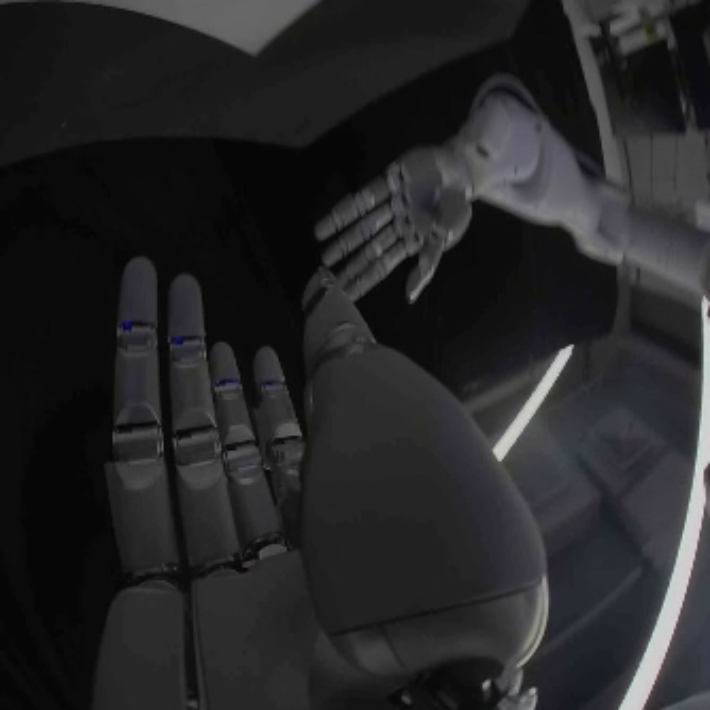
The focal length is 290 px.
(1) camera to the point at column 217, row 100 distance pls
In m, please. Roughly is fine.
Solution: 0.33 m.
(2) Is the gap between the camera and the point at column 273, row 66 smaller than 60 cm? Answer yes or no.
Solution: Yes.
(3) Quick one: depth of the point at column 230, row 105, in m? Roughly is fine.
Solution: 0.37 m.
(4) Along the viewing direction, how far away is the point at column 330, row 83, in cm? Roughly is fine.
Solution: 46 cm.
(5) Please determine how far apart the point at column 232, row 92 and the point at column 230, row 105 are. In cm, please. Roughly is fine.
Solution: 3 cm.
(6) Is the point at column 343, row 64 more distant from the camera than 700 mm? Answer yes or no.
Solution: No.
